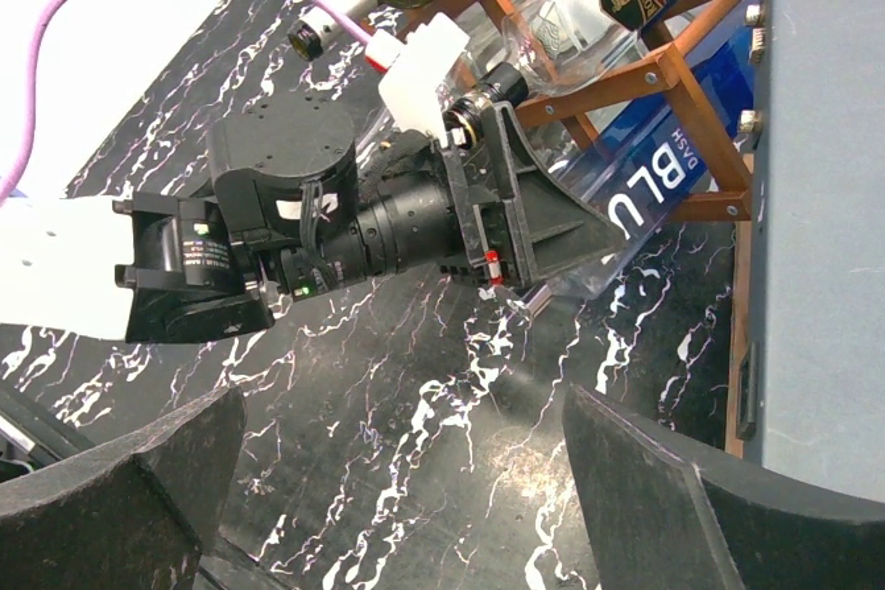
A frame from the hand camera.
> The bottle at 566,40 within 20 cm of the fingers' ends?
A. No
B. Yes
A
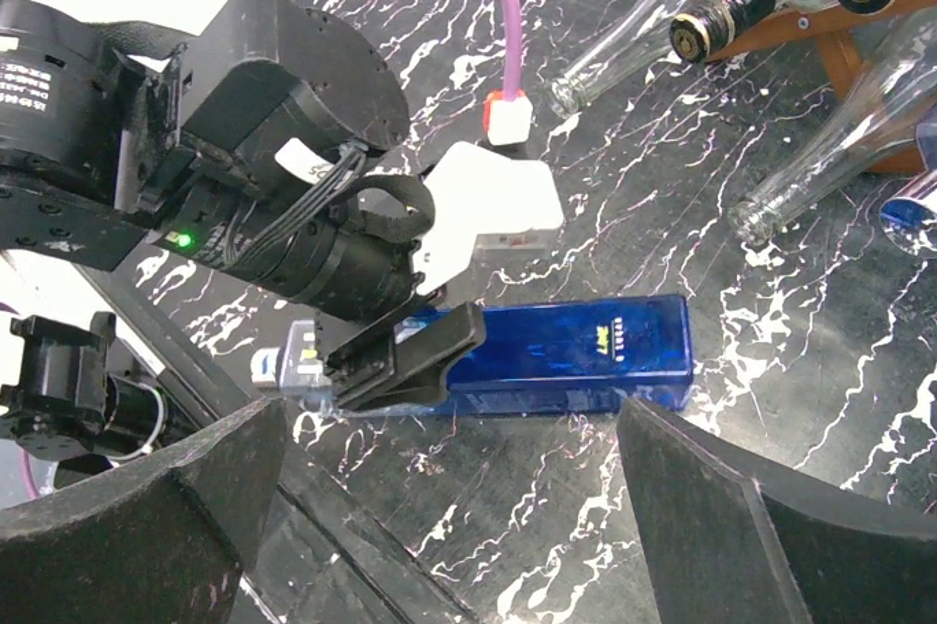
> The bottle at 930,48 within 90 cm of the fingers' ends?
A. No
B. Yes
B
